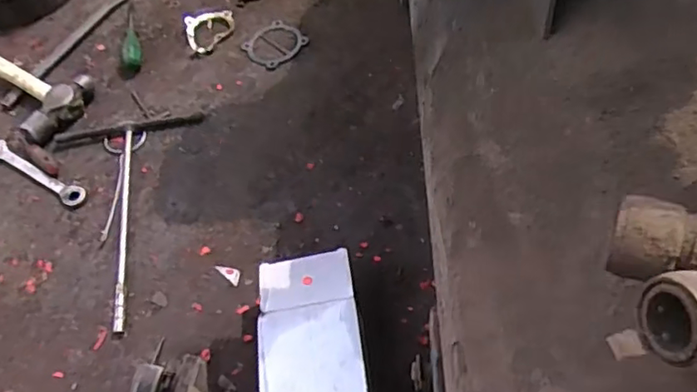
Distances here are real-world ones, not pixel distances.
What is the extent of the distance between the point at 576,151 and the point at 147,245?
1.926ft

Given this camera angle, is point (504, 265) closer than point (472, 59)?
Yes

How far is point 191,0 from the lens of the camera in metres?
1.03

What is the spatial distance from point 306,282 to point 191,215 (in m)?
0.22

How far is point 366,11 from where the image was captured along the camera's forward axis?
0.96 meters

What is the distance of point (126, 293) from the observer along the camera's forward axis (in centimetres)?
71.0

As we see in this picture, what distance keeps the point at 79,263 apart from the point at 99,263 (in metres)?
0.03

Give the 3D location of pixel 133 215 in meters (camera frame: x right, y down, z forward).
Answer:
(-0.275, 0.024, 0.776)

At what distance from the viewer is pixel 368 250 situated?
0.71 metres

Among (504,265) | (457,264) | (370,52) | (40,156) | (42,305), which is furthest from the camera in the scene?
(370,52)

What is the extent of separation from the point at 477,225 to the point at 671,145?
104 mm

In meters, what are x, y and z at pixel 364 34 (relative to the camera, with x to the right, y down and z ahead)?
(0.025, -0.252, 0.938)

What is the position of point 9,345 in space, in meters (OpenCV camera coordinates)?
(-0.383, 0.169, 0.689)

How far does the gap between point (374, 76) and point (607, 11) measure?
573 millimetres

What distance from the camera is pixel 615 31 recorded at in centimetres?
31.2

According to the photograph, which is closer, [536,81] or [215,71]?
[536,81]

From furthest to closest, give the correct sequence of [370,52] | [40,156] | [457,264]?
[370,52] > [40,156] > [457,264]

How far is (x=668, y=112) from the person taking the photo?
276 millimetres

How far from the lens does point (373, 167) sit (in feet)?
2.54

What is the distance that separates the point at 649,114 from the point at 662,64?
30mm

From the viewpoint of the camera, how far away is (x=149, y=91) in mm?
912

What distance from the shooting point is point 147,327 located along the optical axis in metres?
0.69

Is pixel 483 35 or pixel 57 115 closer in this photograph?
pixel 483 35
